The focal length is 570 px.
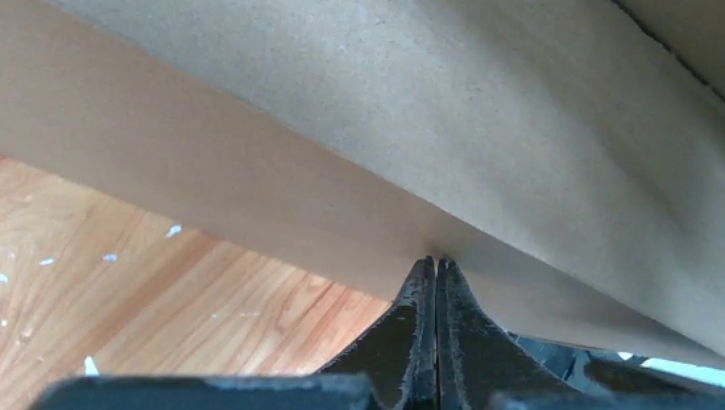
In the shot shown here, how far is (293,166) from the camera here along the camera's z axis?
0.107 meters

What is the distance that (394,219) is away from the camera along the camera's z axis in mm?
115

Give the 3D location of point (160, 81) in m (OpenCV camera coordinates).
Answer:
(-0.029, -0.018, 0.088)

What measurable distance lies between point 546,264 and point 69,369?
0.635 ft

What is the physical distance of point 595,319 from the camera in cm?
13.9

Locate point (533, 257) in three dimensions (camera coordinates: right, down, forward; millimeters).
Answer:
(34, 11, 110)

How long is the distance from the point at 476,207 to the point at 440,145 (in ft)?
0.044

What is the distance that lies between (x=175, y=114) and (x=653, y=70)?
0.326 ft

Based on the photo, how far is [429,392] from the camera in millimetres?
74

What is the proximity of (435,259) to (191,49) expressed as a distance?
0.245 ft

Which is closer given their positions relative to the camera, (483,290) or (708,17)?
(708,17)

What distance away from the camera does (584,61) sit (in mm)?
113

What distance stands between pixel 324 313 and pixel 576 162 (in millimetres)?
189

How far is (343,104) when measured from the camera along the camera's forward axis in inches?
3.67

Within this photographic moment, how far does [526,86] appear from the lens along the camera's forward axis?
0.108 meters

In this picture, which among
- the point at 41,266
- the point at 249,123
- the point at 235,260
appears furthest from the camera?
the point at 235,260

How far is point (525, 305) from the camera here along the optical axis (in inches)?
5.79

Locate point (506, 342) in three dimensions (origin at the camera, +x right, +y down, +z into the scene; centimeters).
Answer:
(2.4, 2.3, 9.1)

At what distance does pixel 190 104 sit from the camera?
9.3 centimetres

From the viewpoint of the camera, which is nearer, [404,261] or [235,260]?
[404,261]

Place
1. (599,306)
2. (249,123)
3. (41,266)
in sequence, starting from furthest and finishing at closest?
(41,266) → (599,306) → (249,123)

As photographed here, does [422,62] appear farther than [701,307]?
No

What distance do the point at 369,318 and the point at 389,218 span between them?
18.4cm
